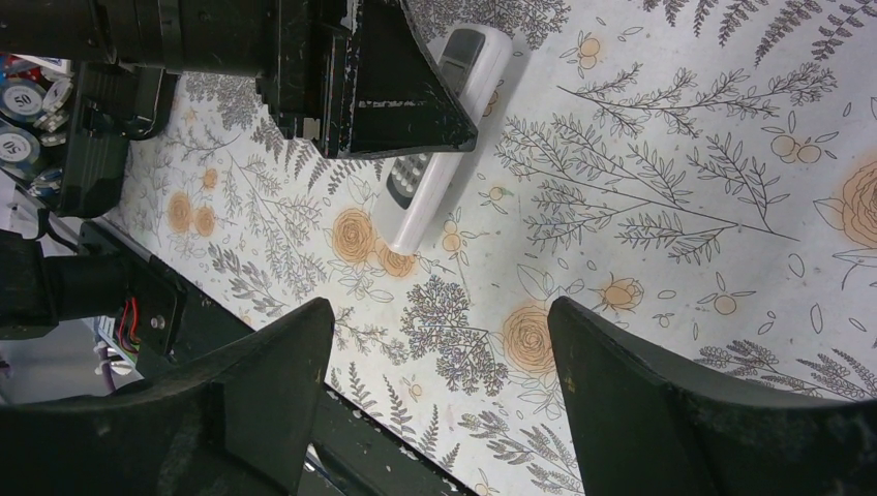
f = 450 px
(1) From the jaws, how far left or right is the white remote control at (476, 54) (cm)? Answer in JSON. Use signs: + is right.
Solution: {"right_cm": 1.8}
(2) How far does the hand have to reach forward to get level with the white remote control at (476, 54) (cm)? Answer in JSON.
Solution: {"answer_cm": 15.0}
